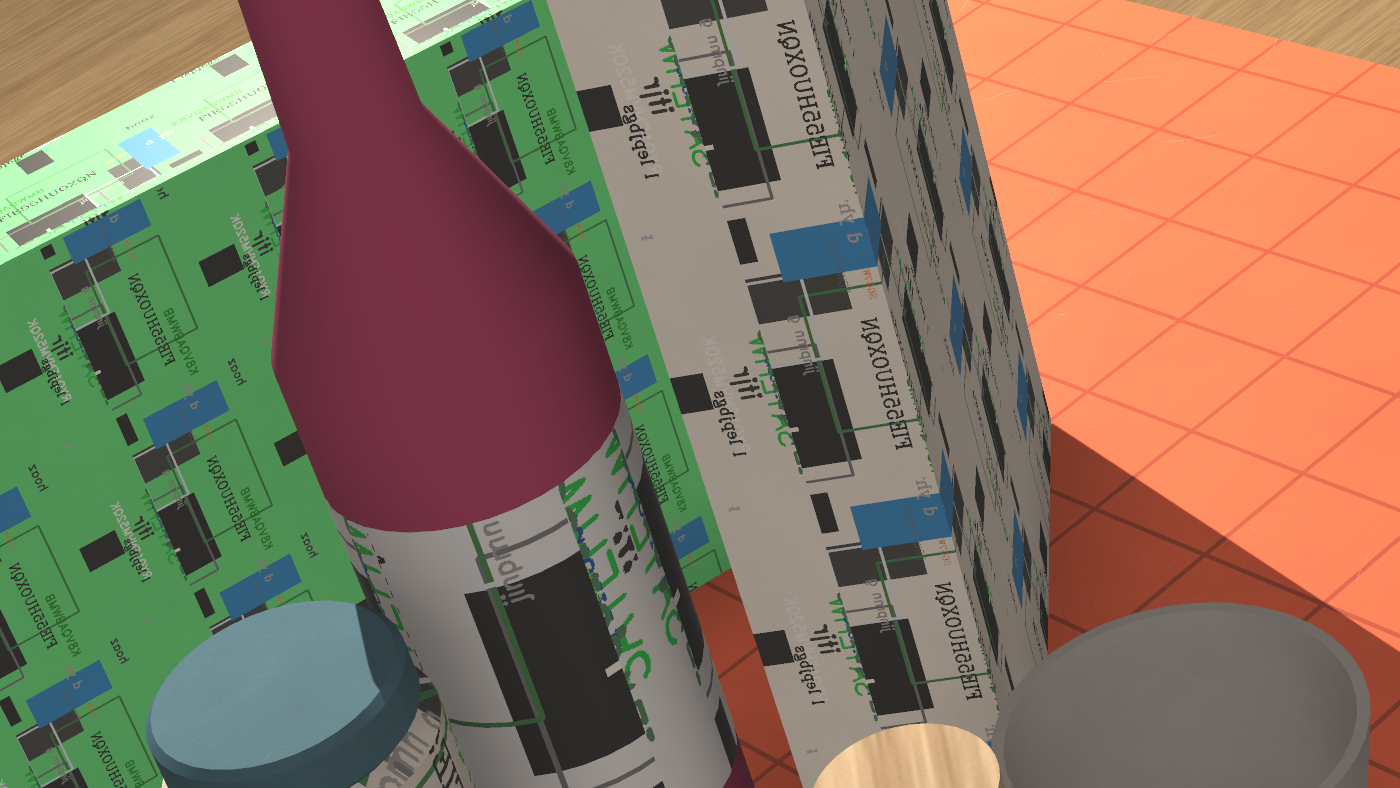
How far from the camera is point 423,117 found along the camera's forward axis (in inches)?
27.51

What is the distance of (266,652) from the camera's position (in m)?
0.720

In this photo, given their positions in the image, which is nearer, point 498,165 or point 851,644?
point 851,644

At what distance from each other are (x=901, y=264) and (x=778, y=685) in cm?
11.3

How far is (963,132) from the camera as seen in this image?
862mm

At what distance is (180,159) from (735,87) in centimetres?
19.5

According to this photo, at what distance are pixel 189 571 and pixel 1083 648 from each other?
9.81 inches

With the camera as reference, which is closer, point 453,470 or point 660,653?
point 453,470

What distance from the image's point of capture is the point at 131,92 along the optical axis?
3555 mm

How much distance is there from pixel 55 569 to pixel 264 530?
59mm

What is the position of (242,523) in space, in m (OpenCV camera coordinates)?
(-0.124, 0.035, 0.840)

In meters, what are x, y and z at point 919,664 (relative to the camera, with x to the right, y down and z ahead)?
(0.053, 0.066, 0.753)

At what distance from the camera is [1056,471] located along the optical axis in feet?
3.054

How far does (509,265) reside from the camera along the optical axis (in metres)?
0.704

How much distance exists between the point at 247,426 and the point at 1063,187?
13.76 inches

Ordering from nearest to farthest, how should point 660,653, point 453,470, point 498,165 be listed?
point 453,470 < point 660,653 < point 498,165

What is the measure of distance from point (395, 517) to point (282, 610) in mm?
38

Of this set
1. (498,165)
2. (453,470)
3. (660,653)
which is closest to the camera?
(453,470)

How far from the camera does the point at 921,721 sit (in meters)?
0.763

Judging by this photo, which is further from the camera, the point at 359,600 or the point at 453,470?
the point at 359,600

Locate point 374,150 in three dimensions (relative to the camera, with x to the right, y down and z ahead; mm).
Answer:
(-72, -54, 689)

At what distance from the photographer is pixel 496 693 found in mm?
745

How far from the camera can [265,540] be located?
0.846m
